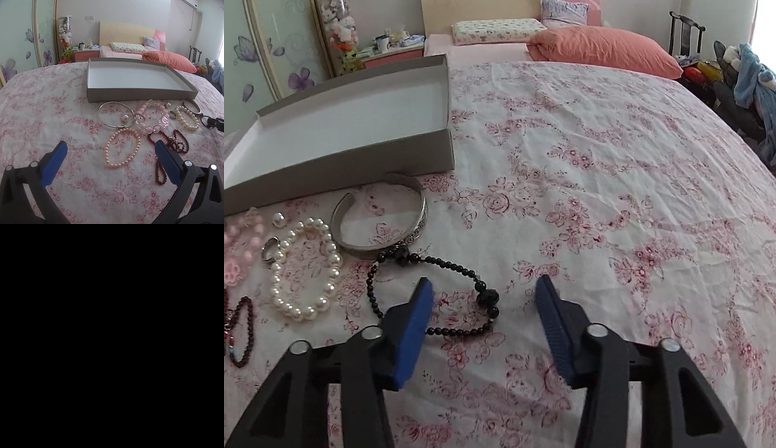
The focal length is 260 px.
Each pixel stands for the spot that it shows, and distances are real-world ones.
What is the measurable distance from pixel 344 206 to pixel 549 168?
15.0 cm

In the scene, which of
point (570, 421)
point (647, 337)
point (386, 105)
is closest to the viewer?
point (570, 421)

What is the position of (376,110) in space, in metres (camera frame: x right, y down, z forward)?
(-0.138, -0.129, 0.246)

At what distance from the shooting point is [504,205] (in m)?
0.163

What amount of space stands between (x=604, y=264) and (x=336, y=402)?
0.530 feet

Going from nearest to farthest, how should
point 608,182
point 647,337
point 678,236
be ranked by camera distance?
point 647,337 < point 678,236 < point 608,182

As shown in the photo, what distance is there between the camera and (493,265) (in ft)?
0.449

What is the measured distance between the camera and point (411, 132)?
0.697 ft

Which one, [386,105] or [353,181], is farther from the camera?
[386,105]

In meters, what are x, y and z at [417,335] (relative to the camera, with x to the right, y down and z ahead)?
(-0.030, 0.042, 0.086)

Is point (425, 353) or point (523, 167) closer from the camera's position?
point (425, 353)

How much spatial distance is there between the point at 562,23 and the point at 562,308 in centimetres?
217.6

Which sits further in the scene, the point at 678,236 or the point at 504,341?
the point at 678,236

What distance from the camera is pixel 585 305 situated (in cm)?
12.2

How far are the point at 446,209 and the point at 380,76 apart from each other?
0.253 meters

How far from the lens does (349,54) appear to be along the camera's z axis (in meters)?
1.413

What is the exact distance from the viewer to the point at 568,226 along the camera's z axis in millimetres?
152

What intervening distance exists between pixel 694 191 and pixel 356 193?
27.4 centimetres

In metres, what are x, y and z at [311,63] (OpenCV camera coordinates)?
(-1.403, -1.211, 1.261)

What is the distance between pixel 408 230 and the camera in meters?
0.141

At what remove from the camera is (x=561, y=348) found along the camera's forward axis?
0.261ft

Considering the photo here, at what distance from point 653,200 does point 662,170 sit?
0.046 metres

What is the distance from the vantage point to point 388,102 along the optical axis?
0.254 m
